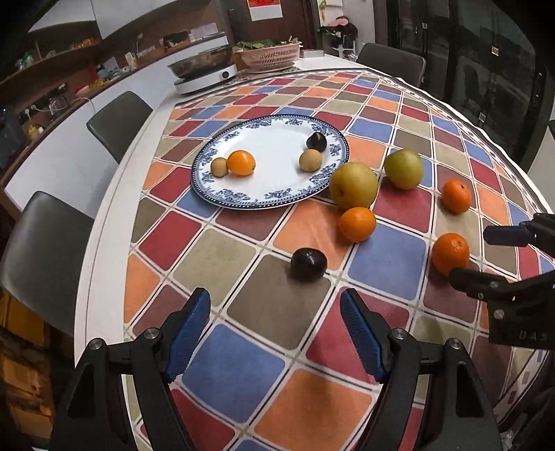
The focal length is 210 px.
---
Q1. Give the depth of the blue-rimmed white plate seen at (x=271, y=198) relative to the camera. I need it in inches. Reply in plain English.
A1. The blue-rimmed white plate seen at (x=271, y=198) sits about 8.7 inches away.

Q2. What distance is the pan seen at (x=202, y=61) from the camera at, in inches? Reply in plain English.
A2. Approximately 20.2 inches.

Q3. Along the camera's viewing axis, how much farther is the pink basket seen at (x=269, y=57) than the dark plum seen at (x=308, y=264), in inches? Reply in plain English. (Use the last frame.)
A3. 15.0 inches more distance.

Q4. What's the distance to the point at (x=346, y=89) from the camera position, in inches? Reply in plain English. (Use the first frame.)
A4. I'd say 16.7 inches.

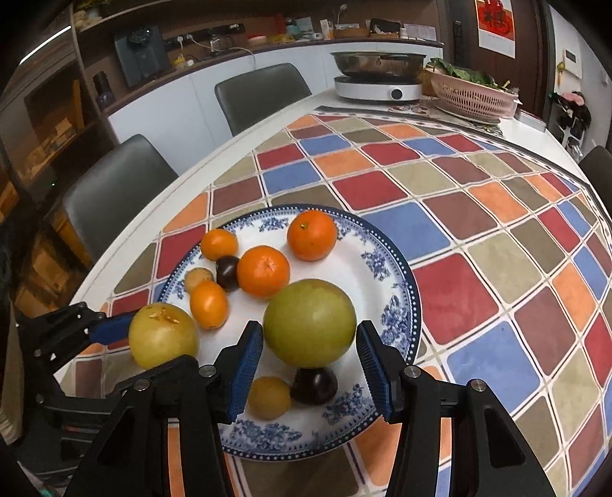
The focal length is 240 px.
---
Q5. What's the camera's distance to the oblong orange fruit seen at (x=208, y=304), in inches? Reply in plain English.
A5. 6.3 inches from the camera.

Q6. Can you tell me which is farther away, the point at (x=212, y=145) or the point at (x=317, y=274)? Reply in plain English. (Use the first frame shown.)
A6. The point at (x=212, y=145) is the farther one.

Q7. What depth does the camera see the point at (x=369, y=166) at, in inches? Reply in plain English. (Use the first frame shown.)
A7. Depth: 9.7 inches.

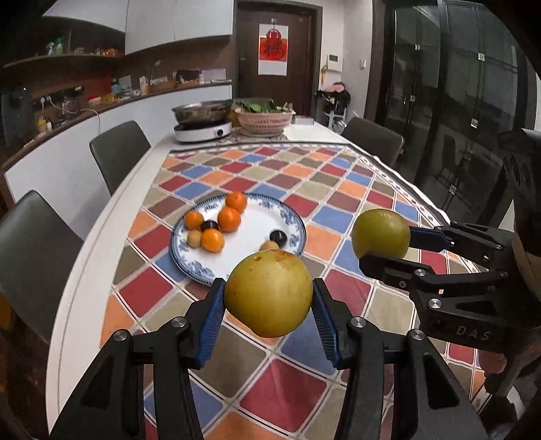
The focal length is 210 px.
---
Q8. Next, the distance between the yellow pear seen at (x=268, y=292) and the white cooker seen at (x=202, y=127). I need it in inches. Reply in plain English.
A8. That's roughly 31.2 inches.

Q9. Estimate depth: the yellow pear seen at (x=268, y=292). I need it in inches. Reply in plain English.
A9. Its depth is about 3.7 inches.

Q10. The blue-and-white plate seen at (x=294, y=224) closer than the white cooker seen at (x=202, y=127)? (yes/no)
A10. Yes.

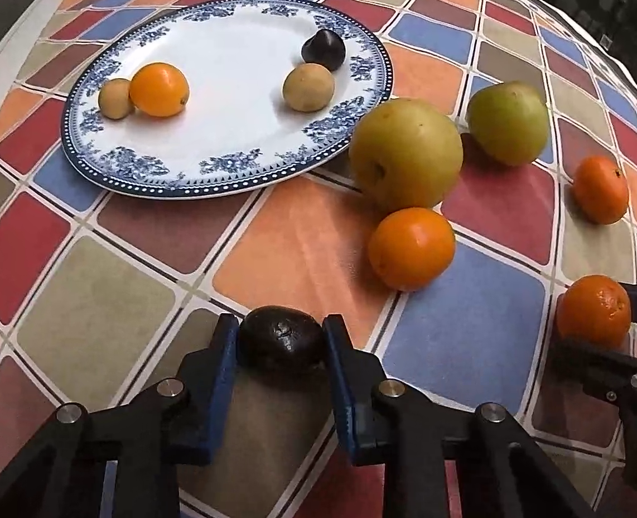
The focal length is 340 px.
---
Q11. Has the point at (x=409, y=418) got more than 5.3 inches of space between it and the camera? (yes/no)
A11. No.

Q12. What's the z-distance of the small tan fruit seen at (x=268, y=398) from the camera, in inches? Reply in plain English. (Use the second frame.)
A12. Around 4.6 inches.

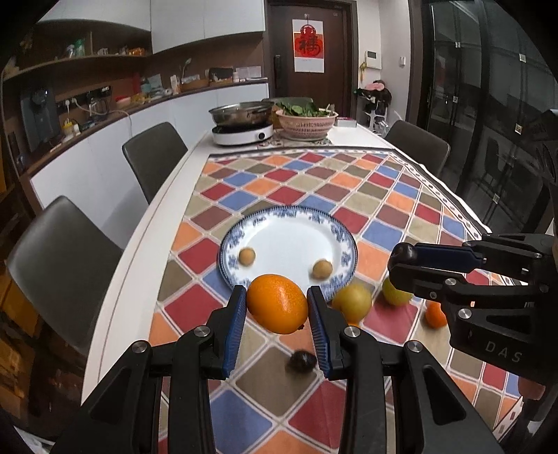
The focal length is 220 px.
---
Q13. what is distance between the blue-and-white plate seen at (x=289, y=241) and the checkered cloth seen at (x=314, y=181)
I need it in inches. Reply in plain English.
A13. Around 8.9 inches.

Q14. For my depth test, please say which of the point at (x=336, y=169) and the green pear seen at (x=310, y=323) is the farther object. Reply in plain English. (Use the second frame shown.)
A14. Probably the point at (x=336, y=169).

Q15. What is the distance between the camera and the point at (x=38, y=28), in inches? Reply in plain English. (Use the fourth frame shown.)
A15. Close to 10.7 inches.

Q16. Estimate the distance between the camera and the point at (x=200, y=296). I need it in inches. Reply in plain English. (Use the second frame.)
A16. It's 6.3 inches away.

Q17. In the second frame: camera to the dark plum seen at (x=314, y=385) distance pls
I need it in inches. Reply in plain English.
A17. That's 4.7 inches.

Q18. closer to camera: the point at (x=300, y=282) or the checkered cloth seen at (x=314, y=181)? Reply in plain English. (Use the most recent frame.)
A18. The point at (x=300, y=282) sits closer.

